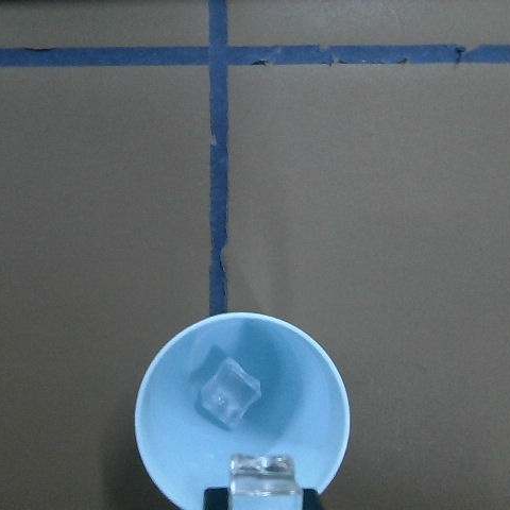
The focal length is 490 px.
What's the actual width across the ice at x=231, y=392? Reply in plain English.
Answer: That'd be about 24 mm.
I want to know how far the ice at x=231, y=392 is from the camera. Reply in plain English.
Answer: It's roughly 248 mm from the lens.
